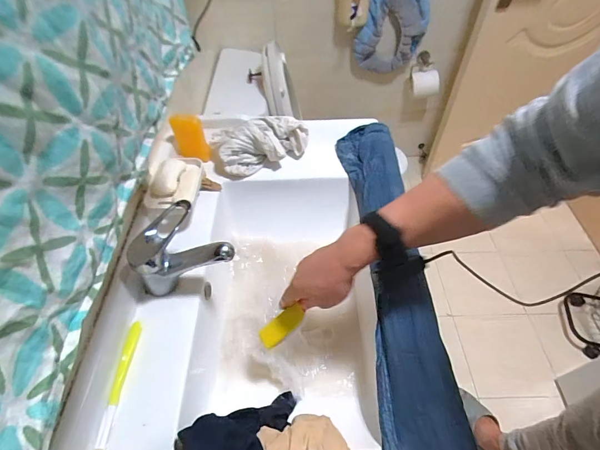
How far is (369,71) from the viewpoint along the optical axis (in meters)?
1.629

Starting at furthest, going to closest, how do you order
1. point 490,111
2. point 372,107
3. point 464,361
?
point 372,107, point 490,111, point 464,361

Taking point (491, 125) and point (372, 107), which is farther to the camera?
point (372, 107)

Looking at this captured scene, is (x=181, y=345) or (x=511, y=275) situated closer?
(x=181, y=345)

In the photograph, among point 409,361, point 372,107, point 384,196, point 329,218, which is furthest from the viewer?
point 372,107

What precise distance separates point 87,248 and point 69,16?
5.40 inches

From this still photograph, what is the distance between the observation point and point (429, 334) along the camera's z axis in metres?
0.469

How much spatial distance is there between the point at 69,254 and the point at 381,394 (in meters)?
0.411

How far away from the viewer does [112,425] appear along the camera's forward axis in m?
0.432

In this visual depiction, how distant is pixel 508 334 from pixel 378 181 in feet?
3.619

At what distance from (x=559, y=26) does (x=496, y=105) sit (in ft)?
1.121

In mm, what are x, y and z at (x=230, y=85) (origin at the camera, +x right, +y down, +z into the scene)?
(-291, -582, 1427)

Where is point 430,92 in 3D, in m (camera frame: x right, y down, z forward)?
(0.623, -0.631, 1.631)

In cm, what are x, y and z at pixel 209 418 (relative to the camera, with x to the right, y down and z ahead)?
(-11.6, 24.8, 43.9)

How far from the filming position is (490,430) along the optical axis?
1053 millimetres

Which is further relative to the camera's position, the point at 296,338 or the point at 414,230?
the point at 296,338

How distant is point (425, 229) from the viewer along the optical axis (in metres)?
0.412

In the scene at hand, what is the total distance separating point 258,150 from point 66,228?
1.789ft

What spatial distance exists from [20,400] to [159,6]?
359 millimetres

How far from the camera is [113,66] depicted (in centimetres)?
23.9

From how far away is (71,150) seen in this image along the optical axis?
205 millimetres

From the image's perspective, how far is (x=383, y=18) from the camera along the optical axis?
1.420 meters

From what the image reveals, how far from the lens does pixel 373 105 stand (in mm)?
1789
